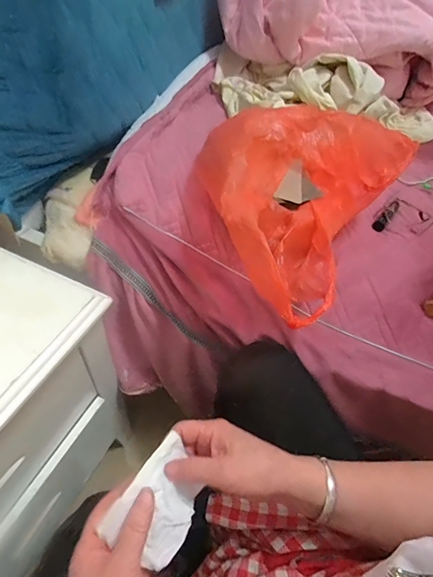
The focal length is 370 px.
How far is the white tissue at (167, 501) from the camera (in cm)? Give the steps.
Edges: (181, 437), (100, 539)
True size ≈ 11.8 cm
Size in pixels = √((181 − 100)² + (539 − 437)²) = 130 px
Distance from the camera = focal length × true size ÷ size in pixels = 370 × 11.8 ÷ 130 = 33.6 cm
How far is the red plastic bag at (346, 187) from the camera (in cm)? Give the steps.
Edges: (397, 131), (288, 325)
True size ≈ 32.2 cm
Size in pixels = √((397 − 288)² + (325 − 131)²) = 223 px
Distance from the camera = focal length × true size ÷ size in pixels = 370 × 32.2 ÷ 223 = 53.4 cm
